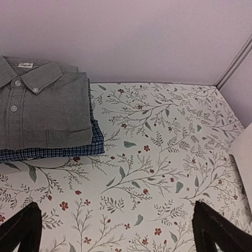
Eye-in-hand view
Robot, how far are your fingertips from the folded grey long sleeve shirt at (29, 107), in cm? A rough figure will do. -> 26 cm.
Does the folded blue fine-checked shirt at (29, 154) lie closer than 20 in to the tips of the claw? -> Yes.
